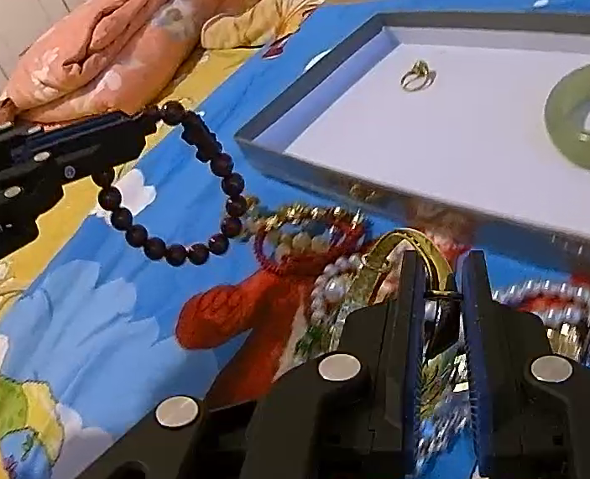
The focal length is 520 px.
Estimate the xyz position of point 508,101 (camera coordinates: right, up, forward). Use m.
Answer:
(0.129, 0.083, 0.289)

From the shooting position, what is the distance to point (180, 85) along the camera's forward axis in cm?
115.1

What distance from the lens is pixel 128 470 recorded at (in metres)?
0.068

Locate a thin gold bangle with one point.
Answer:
(409,238)

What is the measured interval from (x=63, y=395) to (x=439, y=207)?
10.72 inches

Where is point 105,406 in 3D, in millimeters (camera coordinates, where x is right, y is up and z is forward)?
(-119, -103, 291)

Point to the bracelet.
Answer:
(222, 169)

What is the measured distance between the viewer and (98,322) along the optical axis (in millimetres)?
349

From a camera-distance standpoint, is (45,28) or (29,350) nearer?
(29,350)

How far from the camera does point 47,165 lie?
0.187m

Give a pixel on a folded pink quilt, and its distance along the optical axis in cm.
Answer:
(116, 41), 109.8 cm

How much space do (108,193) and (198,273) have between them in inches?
4.70

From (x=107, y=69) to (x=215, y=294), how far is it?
959 mm

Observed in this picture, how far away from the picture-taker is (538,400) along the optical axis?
0.072 meters

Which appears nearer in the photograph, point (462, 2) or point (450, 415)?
point (450, 415)

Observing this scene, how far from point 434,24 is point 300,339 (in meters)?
0.263

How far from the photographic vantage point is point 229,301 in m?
0.298

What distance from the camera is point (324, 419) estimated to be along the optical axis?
75 millimetres

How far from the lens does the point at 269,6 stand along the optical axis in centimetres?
101.6
